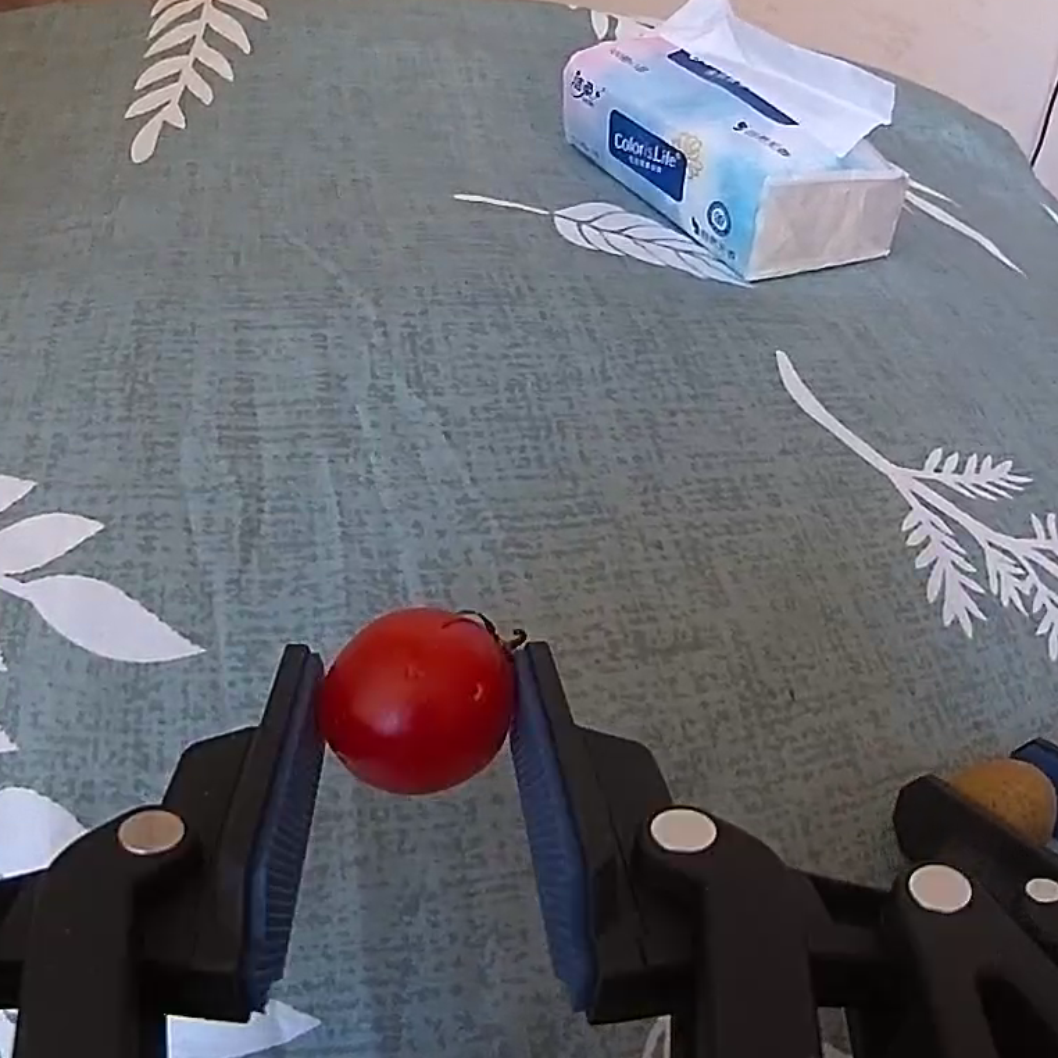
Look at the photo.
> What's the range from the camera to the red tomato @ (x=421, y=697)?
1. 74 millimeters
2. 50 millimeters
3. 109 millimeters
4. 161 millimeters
3
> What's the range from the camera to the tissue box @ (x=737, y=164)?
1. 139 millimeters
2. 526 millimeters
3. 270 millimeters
3
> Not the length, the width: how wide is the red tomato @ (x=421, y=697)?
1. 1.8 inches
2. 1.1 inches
2
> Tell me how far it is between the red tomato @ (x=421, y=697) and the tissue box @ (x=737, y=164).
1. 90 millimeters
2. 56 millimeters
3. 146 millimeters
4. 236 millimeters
4
